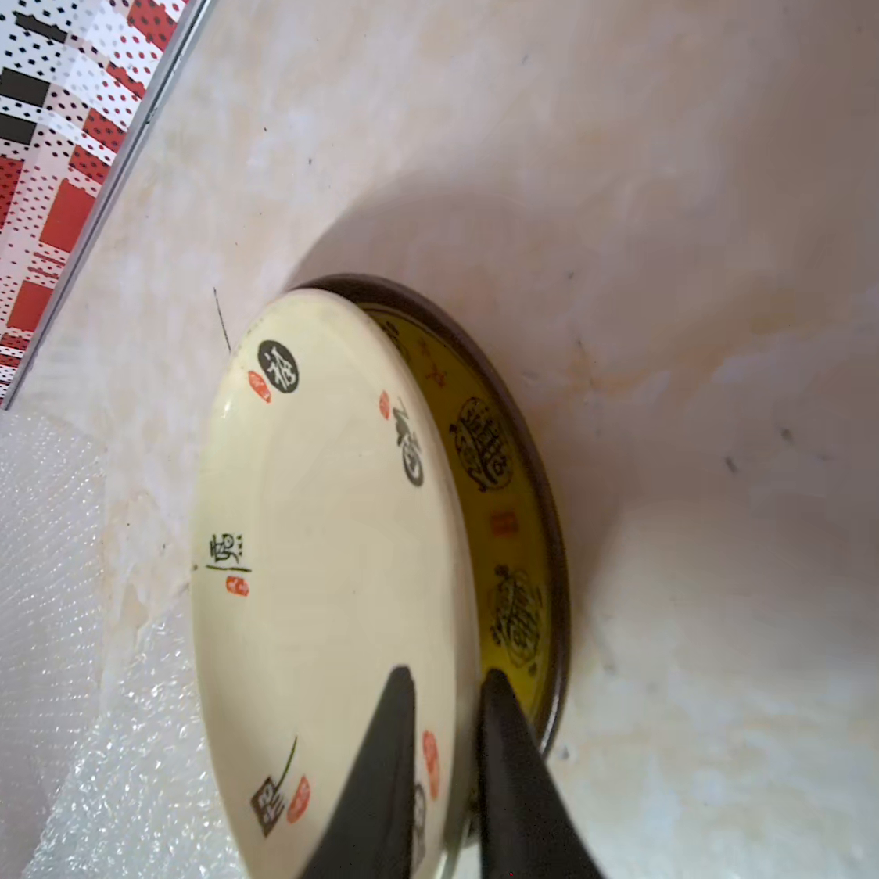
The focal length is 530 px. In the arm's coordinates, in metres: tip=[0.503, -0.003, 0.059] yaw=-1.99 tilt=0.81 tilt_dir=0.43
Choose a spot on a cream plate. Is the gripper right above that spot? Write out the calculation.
Cream plate: pixel (324, 513)
Where the gripper would land: (517, 649)
Error right in the picture ≈ -0.071 m
Error up in the picture ≈ 0.021 m
Picture right, in the arm's axes = (cos(yaw), sin(yaw)) = (cos(-1.99), sin(-1.99)) = (-0.407, -0.913)
Picture up, in the arm's axes = (-sin(yaw), cos(yaw)) = (0.913, -0.407)
Move = error right · picture right + error up · picture up = -0.071 · (-0.407, -0.913) + 0.021 · (0.913, -0.407) = (0.048, 0.056) m
Target = tip + move = (0.503, -0.003) + (0.048, 0.056) = (0.551, 0.053) m
Length of the move = √(0.048² + 0.056²) = 0.074 m
Lined up (within 0.02 m)? 0.074 ≥ 0.02, so no
